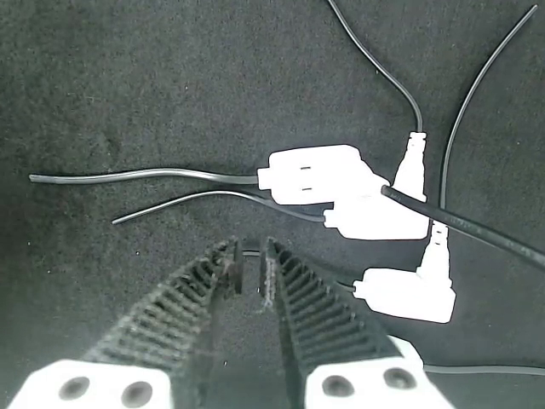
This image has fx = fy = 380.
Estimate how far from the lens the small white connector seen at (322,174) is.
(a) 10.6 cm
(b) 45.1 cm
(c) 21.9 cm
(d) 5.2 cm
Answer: c
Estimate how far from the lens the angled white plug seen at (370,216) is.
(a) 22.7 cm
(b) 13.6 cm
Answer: a
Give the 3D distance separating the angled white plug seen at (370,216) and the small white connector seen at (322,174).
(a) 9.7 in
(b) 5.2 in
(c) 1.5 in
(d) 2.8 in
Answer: c
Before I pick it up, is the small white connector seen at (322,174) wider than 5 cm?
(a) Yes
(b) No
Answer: b
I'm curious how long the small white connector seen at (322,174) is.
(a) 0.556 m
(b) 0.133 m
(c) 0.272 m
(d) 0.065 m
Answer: d
